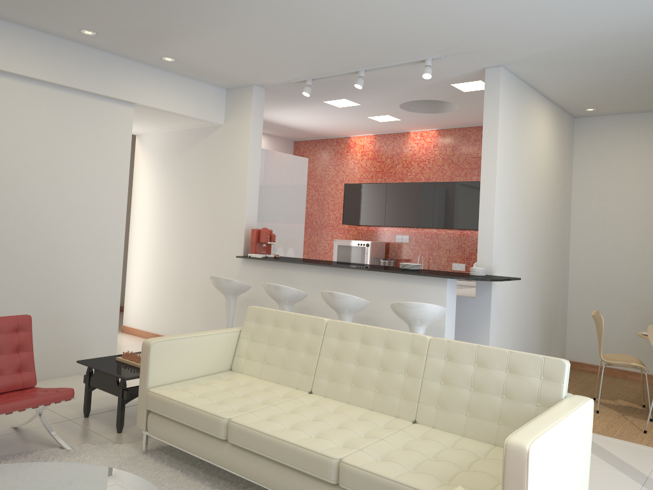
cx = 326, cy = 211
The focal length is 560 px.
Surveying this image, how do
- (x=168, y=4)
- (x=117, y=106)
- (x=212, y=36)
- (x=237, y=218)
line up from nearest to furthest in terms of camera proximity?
1. (x=168, y=4)
2. (x=212, y=36)
3. (x=117, y=106)
4. (x=237, y=218)

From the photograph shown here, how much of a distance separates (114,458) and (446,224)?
5.46m

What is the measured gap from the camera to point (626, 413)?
526 cm

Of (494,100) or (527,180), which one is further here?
(527,180)

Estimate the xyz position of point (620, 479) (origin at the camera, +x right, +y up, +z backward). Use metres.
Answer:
(1.93, -1.76, -3.72)

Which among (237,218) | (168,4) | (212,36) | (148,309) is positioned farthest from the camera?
(148,309)

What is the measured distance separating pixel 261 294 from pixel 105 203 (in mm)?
1883

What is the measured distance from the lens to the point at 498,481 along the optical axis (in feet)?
8.39

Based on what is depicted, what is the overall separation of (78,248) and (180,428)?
2749 millimetres

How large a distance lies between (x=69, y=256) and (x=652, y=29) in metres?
5.39

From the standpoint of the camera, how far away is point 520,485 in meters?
2.15

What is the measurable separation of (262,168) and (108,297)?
91.1 inches

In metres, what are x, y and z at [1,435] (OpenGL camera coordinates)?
(-2.24, -1.54, -3.89)

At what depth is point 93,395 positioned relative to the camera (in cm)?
490

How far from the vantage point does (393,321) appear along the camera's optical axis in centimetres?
516

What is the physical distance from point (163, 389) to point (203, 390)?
0.83 feet

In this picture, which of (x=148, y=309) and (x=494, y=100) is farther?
(x=148, y=309)

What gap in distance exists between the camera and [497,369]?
3.07 m

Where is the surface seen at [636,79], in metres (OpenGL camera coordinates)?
(3.05, 1.30, -5.55)

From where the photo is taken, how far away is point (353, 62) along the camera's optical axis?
217 inches

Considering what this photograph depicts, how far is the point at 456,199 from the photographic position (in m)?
7.84

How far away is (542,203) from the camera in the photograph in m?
6.35

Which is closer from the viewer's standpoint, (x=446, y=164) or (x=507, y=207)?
(x=507, y=207)
